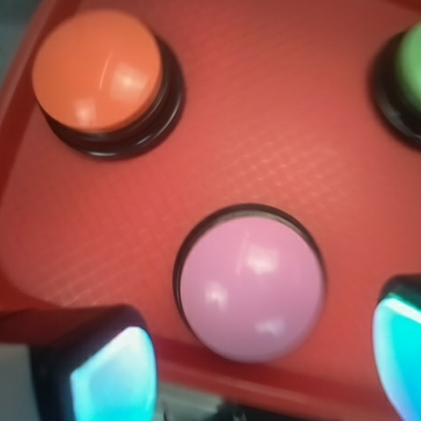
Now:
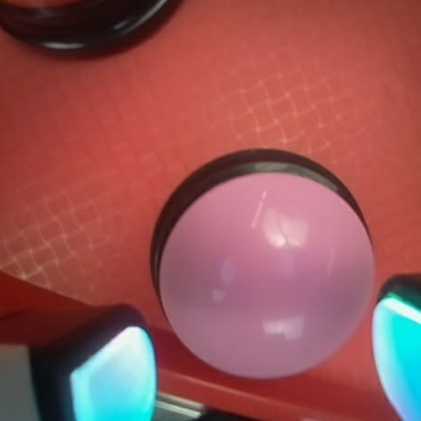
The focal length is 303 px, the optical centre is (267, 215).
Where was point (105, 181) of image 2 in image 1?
[139, 236]
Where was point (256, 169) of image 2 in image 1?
[234, 216]
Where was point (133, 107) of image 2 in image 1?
[155, 187]
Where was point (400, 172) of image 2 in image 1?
[340, 207]
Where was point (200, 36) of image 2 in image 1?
[194, 138]
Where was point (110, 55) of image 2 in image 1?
[138, 156]
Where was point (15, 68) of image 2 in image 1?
[74, 168]
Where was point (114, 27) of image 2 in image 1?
[142, 140]
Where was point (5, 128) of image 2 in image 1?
[69, 207]
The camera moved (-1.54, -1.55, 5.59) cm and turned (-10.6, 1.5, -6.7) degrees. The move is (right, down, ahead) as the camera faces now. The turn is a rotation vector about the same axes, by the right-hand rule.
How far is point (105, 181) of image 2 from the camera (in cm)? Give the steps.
Match in image 1: (139, 236)
Lens distortion: small
Without the rotation = (139, 236) rotated by (10.6, -1.5, 6.7) degrees = (130, 164)
Disparity in x = 130 − 105 = 25 px
Pixels from centre = 130 − 267 = -137 px
Depth = (focal length × move right − pixels from centre × move ahead) ÷ disparity = (303 × (-1.54) − (-137) × 5.59) ÷ 25 = (-466.62 − (-765.83)) ÷ 25 = 299.21 ÷ 25 = 12.0 cm
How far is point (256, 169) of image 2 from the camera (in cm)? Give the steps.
Match in image 1: (234, 216)
Lens distortion: small
Without the rotation = (234, 216) rotated by (10.6, -1.5, 6.7) degrees = (229, 155)
Disparity in x = 229 − 256 = -27 px
Pixels from centre = 229 − 267 = -38 px
Depth = (focal length × move right − pixels from centre × move ahead) ÷ disparity = (303 × (-1.54) − (-38) × 5.59) ÷ (-27) = (-466.62 − (-212.42)) ÷ (-27) = -254.2 ÷ (-27) = 9.4 cm
